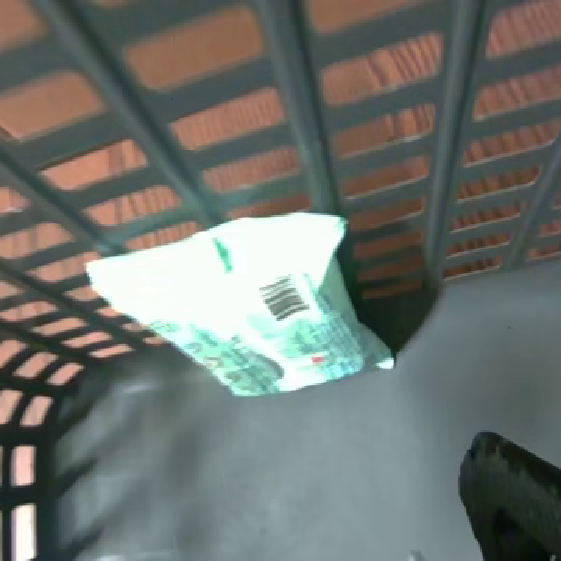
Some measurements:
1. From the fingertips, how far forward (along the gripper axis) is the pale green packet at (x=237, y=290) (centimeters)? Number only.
7.2
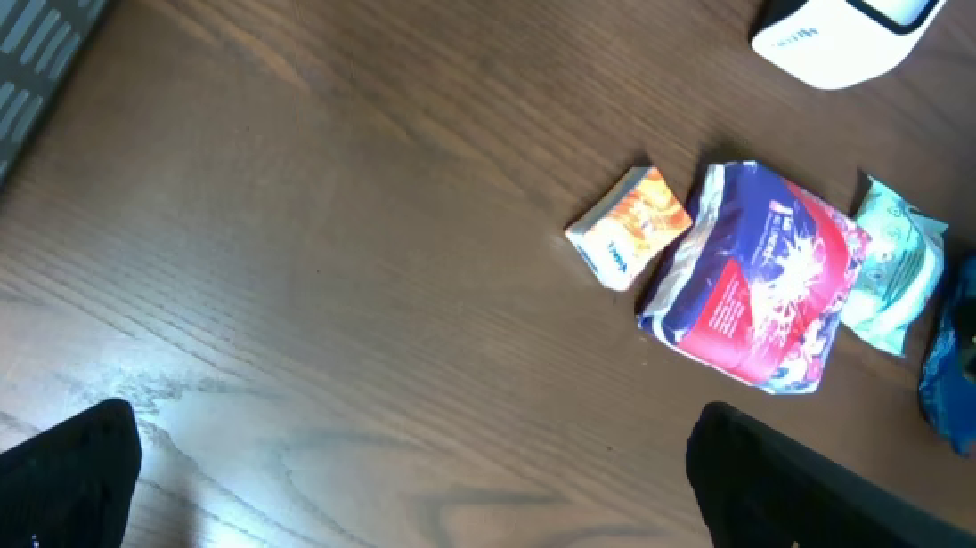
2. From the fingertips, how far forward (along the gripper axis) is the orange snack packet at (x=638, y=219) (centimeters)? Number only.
27.7
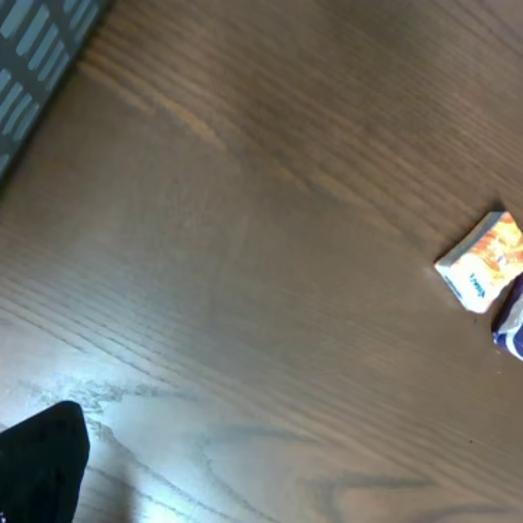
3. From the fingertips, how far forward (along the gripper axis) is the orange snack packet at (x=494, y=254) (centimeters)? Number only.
27.7
